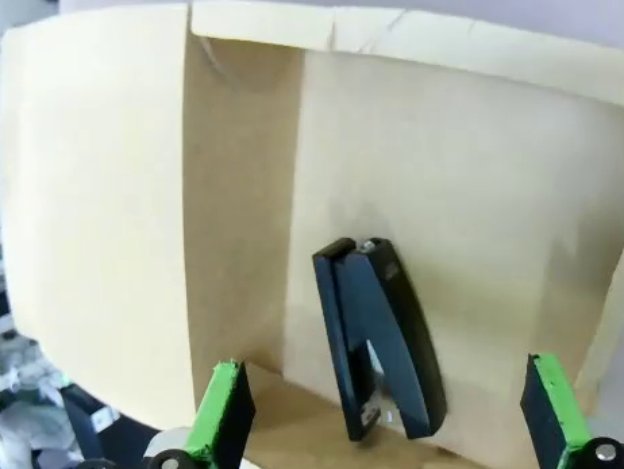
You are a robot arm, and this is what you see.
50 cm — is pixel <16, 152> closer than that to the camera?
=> yes
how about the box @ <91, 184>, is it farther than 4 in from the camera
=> yes
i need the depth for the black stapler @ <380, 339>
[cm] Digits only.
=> 25.5
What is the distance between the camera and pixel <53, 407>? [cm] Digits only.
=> 197.2
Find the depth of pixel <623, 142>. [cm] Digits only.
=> 18.3
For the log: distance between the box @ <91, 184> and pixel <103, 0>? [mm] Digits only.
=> 195
